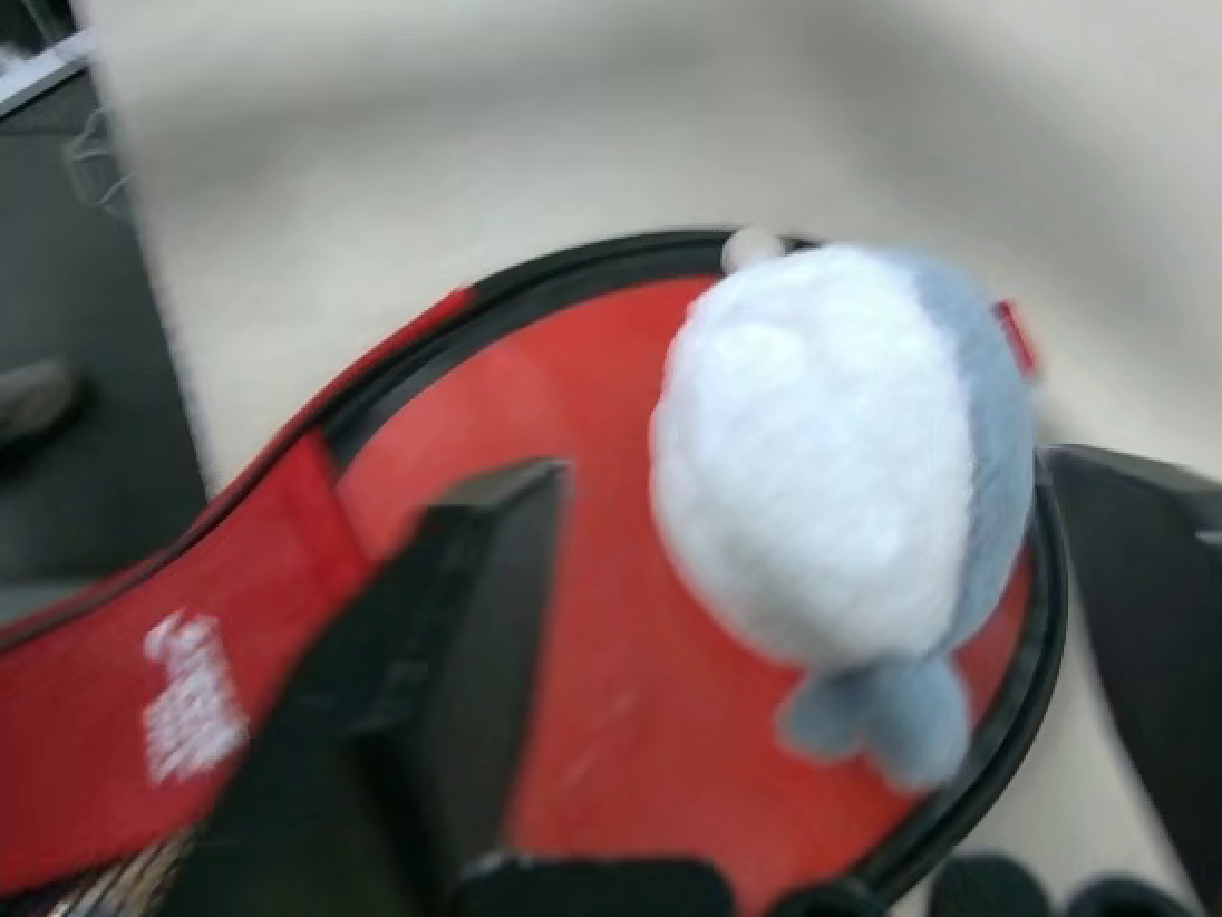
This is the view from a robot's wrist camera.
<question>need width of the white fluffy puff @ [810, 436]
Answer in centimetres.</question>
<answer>around 5.4 centimetres</answer>
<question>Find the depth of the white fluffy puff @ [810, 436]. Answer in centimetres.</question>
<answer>around 13.7 centimetres</answer>
